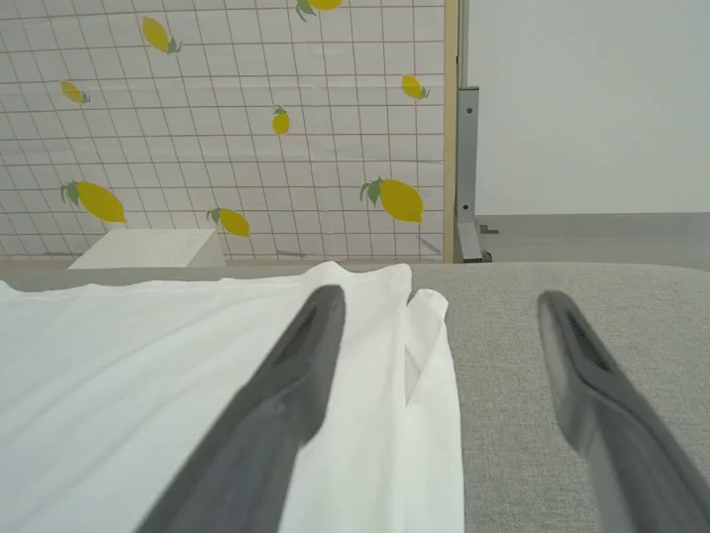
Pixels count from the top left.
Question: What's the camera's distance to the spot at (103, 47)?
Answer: about 85.1 centimeters

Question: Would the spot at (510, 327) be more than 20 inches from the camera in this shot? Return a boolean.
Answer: false

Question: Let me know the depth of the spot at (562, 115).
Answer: about 95.3 centimeters

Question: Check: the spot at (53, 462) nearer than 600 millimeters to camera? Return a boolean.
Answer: true

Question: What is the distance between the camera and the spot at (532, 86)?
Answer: about 93.2 centimeters

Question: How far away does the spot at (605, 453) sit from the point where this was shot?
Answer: about 6.8 centimeters

